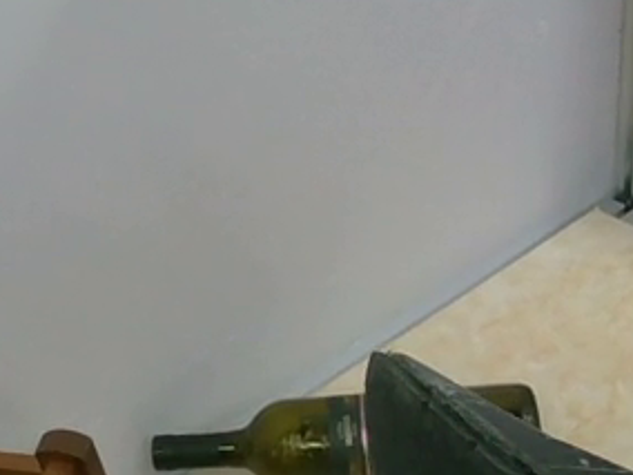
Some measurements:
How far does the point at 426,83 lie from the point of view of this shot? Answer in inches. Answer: 32.8 inches.
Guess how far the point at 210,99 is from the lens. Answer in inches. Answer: 27.5 inches.
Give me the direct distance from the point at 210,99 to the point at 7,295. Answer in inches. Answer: 8.0 inches.
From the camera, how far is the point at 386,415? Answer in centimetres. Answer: 14.4 centimetres.
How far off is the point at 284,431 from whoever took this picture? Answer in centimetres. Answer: 76.9 centimetres.
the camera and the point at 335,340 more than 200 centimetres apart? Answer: Nope.
